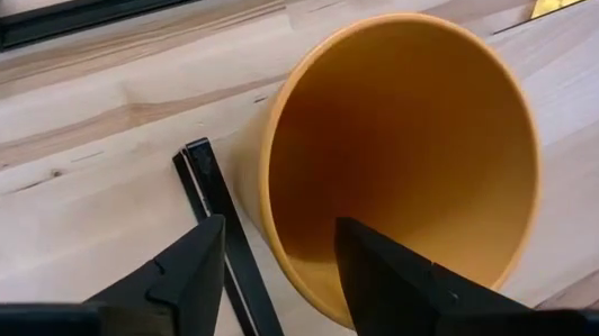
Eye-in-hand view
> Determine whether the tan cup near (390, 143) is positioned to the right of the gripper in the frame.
Yes
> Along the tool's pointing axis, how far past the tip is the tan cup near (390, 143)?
The forward distance from the fingertips along the gripper's pointing direction to the tan cup near (390, 143) is 2.3 in.
